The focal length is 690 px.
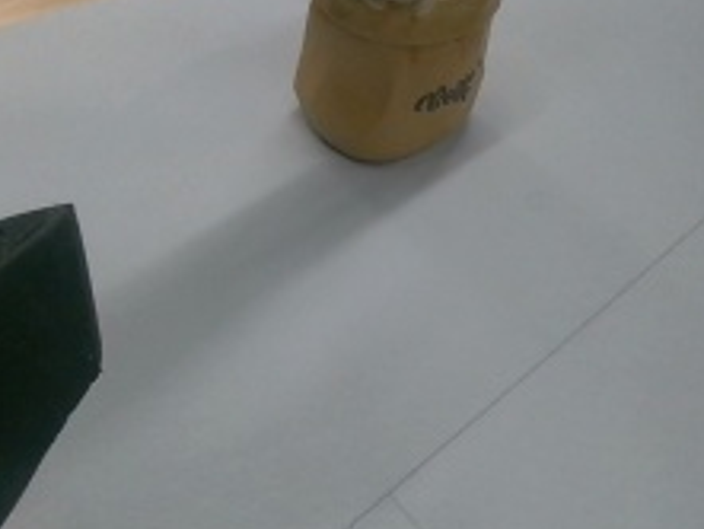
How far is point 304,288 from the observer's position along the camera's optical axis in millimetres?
266

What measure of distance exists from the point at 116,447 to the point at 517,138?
0.23 m

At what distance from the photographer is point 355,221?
28.9 cm

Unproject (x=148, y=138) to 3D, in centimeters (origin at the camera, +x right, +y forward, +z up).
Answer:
(-8.9, 31.3, 5.5)

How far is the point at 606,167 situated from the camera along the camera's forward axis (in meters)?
0.33

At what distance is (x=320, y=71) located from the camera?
0.29 meters

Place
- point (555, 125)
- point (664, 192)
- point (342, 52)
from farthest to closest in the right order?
point (555, 125), point (664, 192), point (342, 52)

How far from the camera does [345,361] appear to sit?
0.805ft

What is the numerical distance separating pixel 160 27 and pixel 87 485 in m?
0.25

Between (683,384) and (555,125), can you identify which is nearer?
(683,384)

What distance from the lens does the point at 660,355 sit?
0.842 ft

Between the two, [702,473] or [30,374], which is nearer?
[30,374]

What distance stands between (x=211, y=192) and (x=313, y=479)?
0.435 feet

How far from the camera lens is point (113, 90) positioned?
1.089 feet

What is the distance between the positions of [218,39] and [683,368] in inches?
10.71

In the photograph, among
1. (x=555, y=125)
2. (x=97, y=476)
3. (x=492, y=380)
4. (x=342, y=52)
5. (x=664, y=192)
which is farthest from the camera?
(x=555, y=125)

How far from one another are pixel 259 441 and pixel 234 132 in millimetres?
153

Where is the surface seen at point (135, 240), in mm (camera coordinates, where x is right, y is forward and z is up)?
(-83, 274, 9)

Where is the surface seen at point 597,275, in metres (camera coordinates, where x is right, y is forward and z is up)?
(0.102, 0.280, -0.005)

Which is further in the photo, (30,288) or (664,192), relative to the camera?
(664,192)

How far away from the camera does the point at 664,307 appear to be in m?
0.27

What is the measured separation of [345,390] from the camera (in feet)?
0.78

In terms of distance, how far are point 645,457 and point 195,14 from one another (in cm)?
30.8
